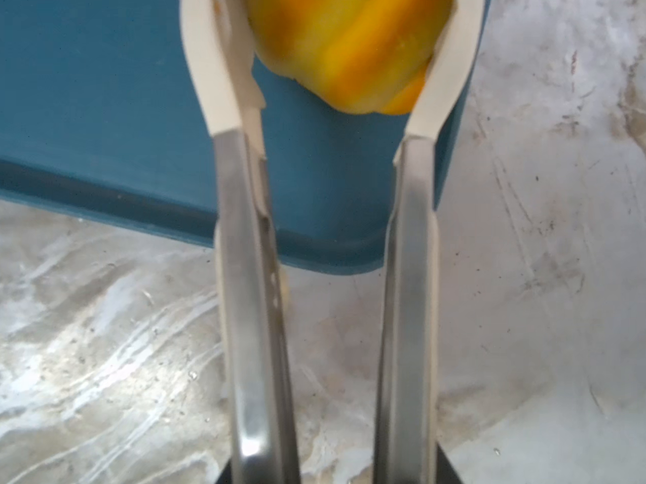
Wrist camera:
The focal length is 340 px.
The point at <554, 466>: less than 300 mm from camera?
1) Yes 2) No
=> 1) Yes
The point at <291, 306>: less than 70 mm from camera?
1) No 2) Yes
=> 1) No
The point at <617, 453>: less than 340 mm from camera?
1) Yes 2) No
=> 1) Yes
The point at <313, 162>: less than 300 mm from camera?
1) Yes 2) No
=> 1) Yes
